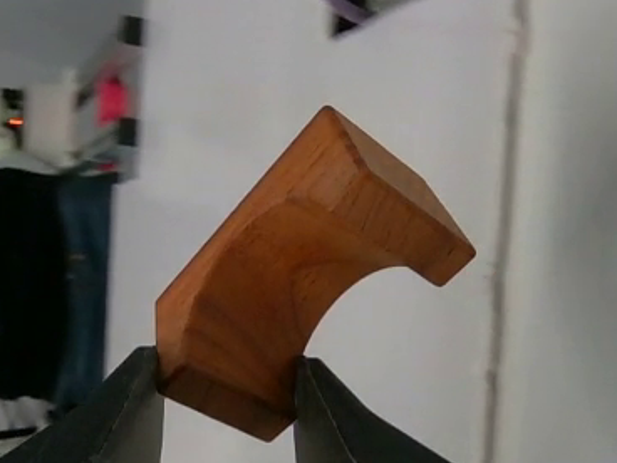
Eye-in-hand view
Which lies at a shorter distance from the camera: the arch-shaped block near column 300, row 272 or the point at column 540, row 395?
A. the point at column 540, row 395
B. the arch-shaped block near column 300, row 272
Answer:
B. the arch-shaped block near column 300, row 272
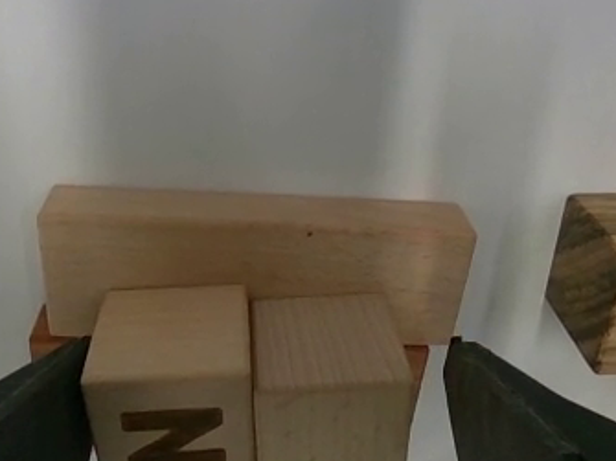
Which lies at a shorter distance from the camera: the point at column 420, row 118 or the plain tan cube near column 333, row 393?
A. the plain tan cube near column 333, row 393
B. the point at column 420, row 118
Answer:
A. the plain tan cube near column 333, row 393
